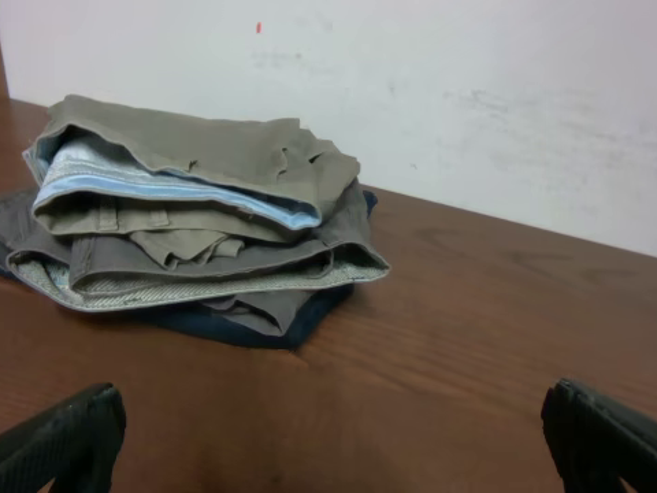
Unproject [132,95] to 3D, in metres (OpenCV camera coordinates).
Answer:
(-0.262, -0.202, 0.595)

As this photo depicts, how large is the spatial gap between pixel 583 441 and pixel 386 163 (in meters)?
0.533

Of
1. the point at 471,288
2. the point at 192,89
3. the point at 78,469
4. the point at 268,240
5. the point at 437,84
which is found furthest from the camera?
the point at 192,89

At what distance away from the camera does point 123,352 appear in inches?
11.88

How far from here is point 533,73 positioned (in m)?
0.507

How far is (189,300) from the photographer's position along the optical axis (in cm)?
28.4

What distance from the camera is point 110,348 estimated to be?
303 mm

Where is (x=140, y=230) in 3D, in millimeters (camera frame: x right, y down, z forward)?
(-114, -10, 272)

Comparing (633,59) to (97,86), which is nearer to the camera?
(633,59)

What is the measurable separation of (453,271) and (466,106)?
0.694ft

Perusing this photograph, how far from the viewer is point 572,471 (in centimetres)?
8.3

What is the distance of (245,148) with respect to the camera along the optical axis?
1.289ft

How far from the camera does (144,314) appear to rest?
32.4 cm

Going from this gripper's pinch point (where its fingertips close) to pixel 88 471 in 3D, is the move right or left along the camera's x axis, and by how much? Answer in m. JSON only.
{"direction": "left", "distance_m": 0.046}

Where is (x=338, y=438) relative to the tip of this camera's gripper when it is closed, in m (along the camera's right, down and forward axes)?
(0.006, 0.087, 0.182)

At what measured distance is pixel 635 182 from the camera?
0.560 meters

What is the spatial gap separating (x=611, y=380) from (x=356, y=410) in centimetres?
23.5

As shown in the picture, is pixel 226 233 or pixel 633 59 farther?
pixel 633 59

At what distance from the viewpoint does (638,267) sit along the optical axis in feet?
1.857

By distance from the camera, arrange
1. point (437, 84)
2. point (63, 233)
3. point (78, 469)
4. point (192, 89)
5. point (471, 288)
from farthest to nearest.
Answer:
1. point (192, 89)
2. point (437, 84)
3. point (471, 288)
4. point (63, 233)
5. point (78, 469)

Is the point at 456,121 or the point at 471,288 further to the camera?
the point at 456,121

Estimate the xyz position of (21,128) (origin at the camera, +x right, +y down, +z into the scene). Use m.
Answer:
(-0.385, -0.149, 0.558)

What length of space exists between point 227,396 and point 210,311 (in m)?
0.057

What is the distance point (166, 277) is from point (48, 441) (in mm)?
211

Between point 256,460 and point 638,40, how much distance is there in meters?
0.561

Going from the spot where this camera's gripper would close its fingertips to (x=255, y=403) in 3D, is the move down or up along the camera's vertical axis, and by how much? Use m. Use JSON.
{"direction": "down", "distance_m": 0.068}

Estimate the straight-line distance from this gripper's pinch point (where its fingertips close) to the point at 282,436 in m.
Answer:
0.198
